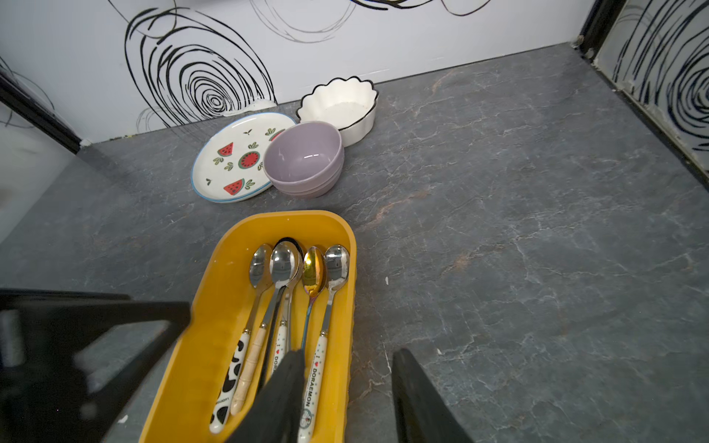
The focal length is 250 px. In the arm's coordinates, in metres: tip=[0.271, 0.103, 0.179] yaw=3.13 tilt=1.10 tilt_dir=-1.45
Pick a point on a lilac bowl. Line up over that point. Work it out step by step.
Lilac bowl: pixel (304, 157)
Where the gripper would land: (393, 392)
Error right in the image ~ -0.105 m
Error up in the image ~ 0.285 m
Image right, in the arm's axes = (cos(yaw), sin(yaw)) = (cos(3.13), sin(3.13)) = (-1.000, 0.012)
Image up, in the arm's axes = (-sin(yaw), cos(yaw)) = (-0.012, -1.000)
Move = error right * image right + error up * image up = -0.105 * (-1.000, 0.012) + 0.285 * (-0.012, -1.000) = (0.102, -0.286) m
Goal = tip + move = (0.271, 0.103) + (0.102, -0.286) = (0.373, -0.183) m
Distance to move = sqrt(0.102**2 + (-0.286)**2) = 0.304 m
Lined up before moving (within 0.02 m)? 0.304 >= 0.02, so no
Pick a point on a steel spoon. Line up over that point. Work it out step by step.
Steel spoon: pixel (259, 272)
Where the gripper would land: (393, 392)
Error right in the image ~ -0.148 m
Error up in the image ~ 0.114 m
Image right, in the arm's axes = (cos(yaw), sin(yaw)) = (cos(3.13), sin(3.13)) = (-1.000, 0.012)
Image up, in the arm's axes = (-sin(yaw), cos(yaw)) = (-0.012, -1.000)
Move = error right * image right + error up * image up = -0.148 * (-1.000, 0.012) + 0.114 * (-0.012, -1.000) = (0.147, -0.116) m
Goal = tip + move = (0.271, 0.103) + (0.147, -0.116) = (0.418, -0.013) m
Distance to move = sqrt(0.147**2 + (-0.116)**2) = 0.187 m
Lined up before moving (within 0.02 m)? 0.187 >= 0.02, so no
